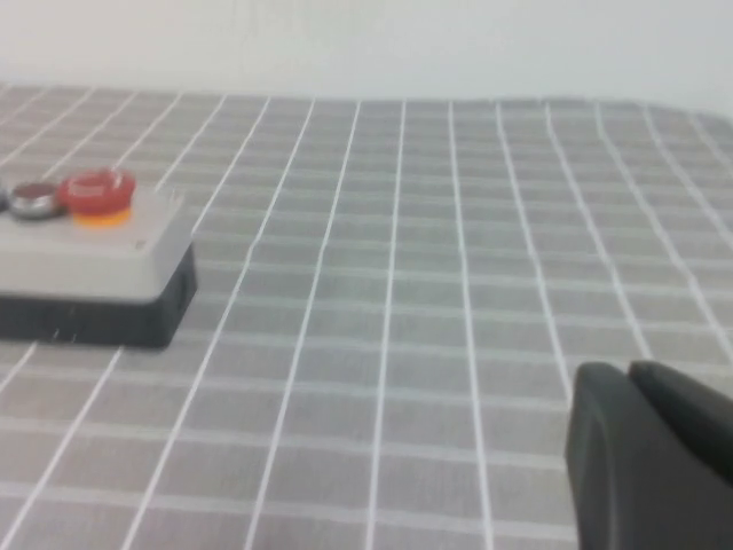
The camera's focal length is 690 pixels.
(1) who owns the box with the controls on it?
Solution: Can't tell from the photo
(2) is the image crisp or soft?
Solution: Soft, slightly blurry
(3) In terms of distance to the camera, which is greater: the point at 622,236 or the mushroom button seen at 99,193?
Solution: point at 622,236
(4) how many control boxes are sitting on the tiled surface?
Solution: There is one control box.
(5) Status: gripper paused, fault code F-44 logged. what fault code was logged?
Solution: The logged fault code is F-44.
